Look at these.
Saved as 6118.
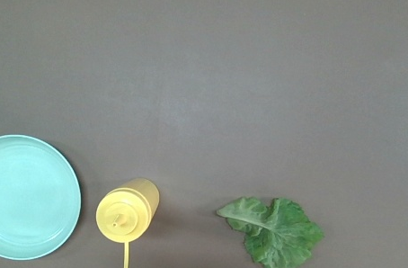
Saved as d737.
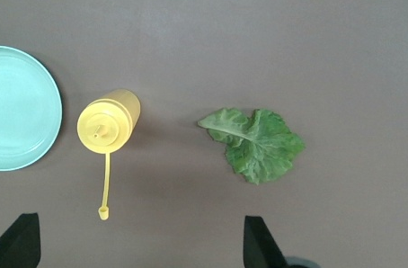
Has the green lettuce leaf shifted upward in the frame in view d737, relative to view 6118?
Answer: yes
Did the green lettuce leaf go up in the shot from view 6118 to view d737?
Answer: yes
